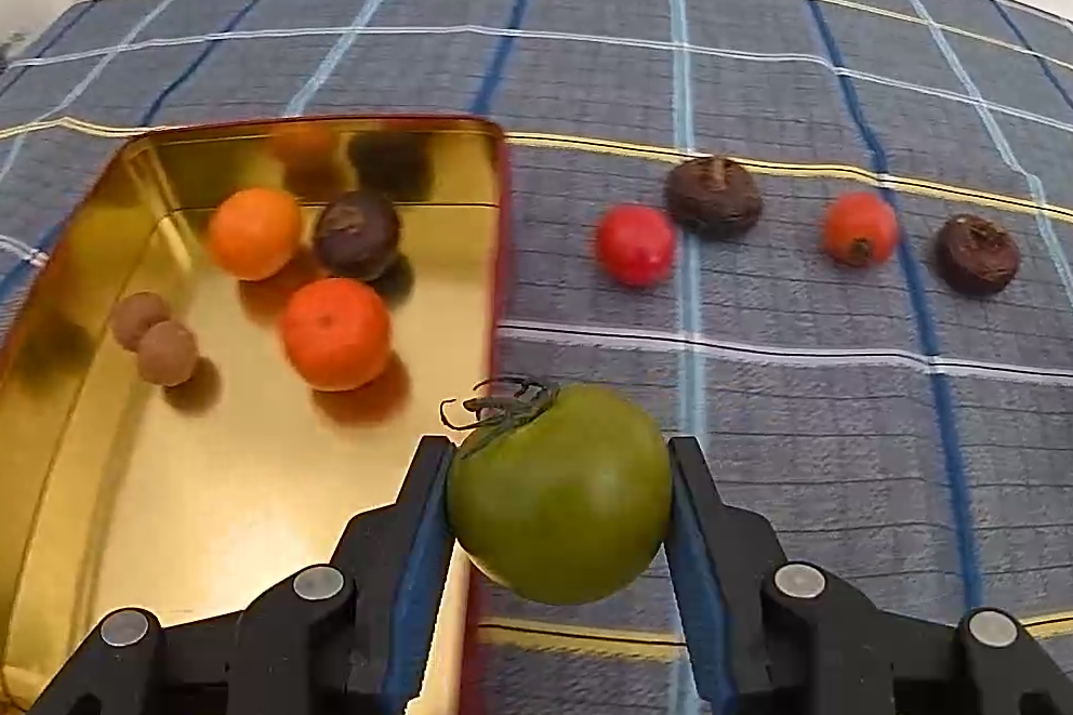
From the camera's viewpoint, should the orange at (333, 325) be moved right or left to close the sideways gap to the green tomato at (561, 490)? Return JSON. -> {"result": "right"}
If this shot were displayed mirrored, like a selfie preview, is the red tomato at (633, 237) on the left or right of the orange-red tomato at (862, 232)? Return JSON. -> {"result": "right"}
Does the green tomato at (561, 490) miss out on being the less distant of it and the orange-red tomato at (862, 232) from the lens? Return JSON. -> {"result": "no"}
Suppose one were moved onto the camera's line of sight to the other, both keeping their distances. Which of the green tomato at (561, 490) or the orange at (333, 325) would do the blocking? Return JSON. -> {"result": "the green tomato"}
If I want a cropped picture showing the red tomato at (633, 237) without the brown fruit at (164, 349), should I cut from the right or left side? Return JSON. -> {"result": "left"}
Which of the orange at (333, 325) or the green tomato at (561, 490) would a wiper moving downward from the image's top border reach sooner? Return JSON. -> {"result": "the orange"}
